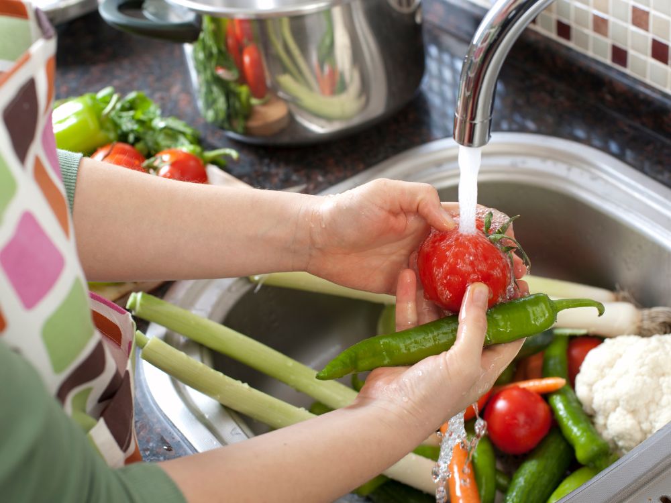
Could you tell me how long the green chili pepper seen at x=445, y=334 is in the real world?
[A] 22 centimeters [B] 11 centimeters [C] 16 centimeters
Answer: [A] 22 centimeters
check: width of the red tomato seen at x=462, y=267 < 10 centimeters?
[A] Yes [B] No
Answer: [A] Yes
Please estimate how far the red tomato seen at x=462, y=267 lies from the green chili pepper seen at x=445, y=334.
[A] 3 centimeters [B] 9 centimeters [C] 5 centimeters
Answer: [C] 5 centimeters
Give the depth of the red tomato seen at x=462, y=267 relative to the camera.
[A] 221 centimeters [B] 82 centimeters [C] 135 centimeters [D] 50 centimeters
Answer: [B] 82 centimeters
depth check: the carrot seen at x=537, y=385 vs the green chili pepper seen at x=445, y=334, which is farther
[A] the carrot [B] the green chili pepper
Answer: [A] the carrot
